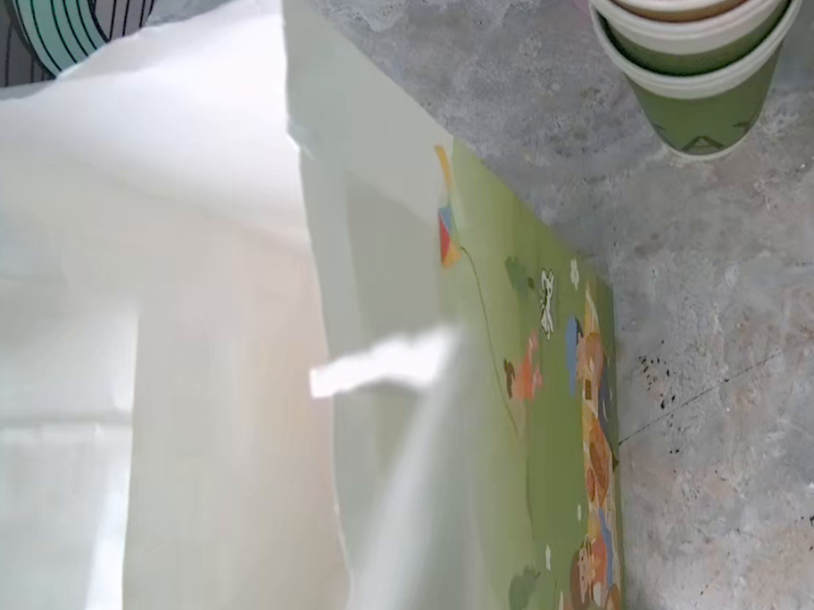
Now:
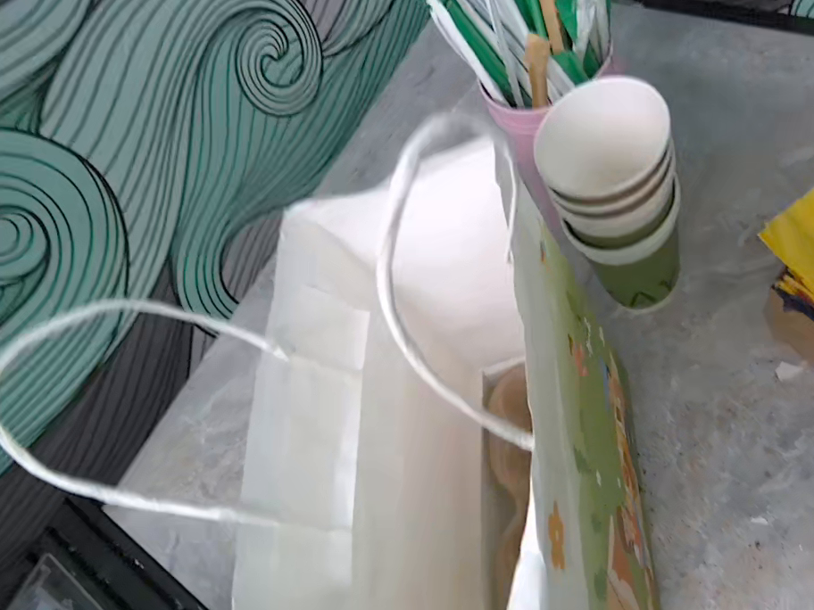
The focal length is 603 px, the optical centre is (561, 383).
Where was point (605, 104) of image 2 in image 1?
out of view
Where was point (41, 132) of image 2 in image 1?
out of view
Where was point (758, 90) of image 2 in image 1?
out of view
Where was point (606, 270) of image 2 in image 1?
[658, 103]
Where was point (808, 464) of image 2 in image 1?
out of view
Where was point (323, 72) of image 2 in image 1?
out of view
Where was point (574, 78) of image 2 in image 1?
out of view
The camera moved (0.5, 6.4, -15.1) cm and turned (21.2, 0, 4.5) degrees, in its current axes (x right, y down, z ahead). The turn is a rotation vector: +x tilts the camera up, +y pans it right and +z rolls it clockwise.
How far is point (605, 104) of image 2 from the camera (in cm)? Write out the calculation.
Match in image 1: out of view, so can't triangulate
Depth by eye ≈ 39.2 cm
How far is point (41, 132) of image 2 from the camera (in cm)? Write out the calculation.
Match in image 1: out of view, so can't triangulate
Depth by eye ≈ 51.8 cm
